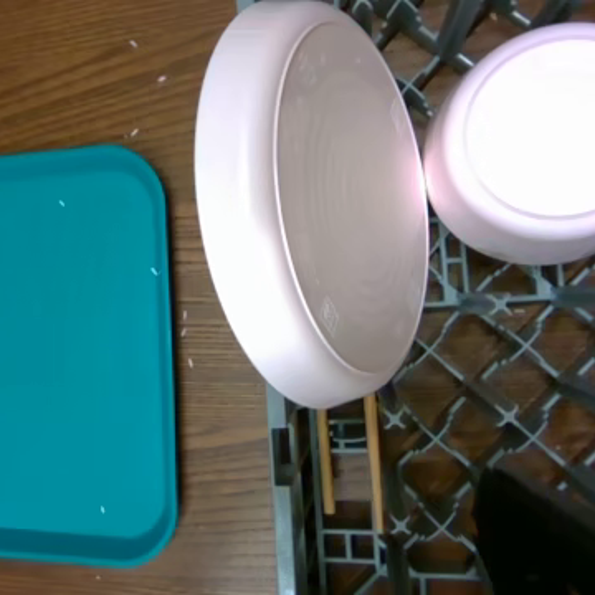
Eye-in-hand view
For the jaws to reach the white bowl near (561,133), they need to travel 0.149 m to the right, 0.038 m up and 0.175 m forward.
